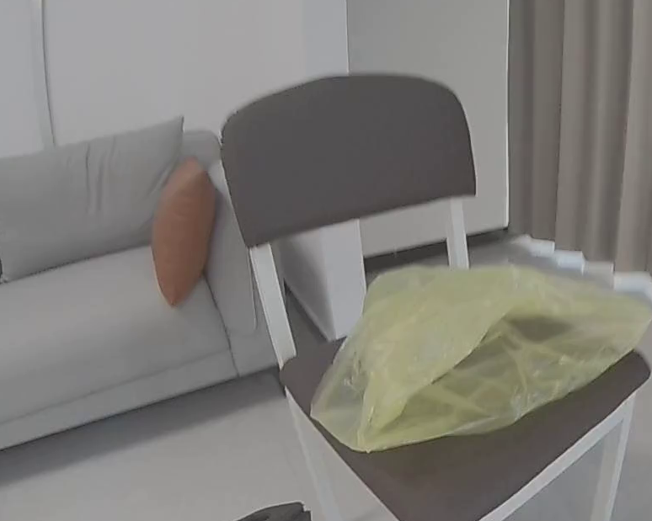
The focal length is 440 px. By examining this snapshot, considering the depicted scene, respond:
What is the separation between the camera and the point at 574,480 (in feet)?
2.835

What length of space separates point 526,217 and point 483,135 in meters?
0.496

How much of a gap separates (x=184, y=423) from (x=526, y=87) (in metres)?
2.131

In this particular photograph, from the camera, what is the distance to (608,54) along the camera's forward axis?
146.7 centimetres

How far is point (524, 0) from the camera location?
1.926 m

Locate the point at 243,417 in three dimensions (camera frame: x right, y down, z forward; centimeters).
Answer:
(-28.7, 50.1, 143.3)

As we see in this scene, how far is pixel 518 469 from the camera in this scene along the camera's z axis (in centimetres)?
40.6

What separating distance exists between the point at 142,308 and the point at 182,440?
1.516 feet

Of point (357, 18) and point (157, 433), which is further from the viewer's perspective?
point (357, 18)

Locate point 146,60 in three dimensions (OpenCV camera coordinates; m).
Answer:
(-0.729, -0.755, 1.675)

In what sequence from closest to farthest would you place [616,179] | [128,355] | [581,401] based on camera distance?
[581,401]
[128,355]
[616,179]

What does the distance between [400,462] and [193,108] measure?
1.621 metres

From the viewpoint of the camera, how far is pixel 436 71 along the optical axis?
6.536ft

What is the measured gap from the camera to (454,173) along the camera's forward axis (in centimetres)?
73.3

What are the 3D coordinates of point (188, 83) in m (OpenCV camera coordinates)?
(-0.559, -0.668, 1.705)

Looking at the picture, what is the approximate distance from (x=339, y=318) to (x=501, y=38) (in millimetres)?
1742

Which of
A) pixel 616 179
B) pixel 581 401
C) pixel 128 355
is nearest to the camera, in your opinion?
pixel 581 401

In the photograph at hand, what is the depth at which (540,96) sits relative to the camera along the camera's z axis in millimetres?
1911

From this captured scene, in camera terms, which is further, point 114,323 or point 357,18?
point 357,18

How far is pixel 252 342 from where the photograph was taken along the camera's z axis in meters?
1.218

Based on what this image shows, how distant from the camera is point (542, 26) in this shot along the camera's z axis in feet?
5.996

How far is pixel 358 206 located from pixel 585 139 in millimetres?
1570

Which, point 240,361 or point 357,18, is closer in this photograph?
point 240,361
